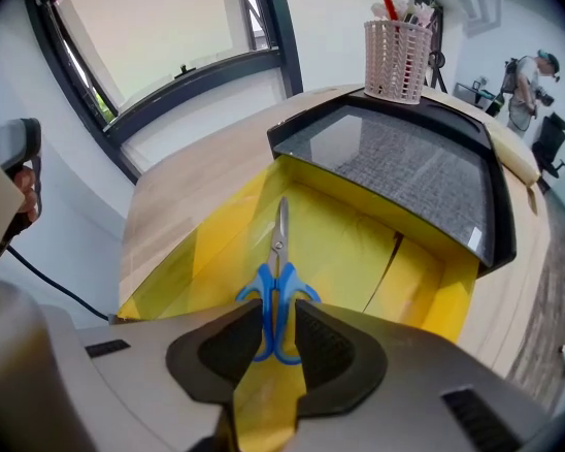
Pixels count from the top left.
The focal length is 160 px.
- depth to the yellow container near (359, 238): 13.7 cm.
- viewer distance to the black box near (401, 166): 10.2 cm.
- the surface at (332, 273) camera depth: 12.7 cm.
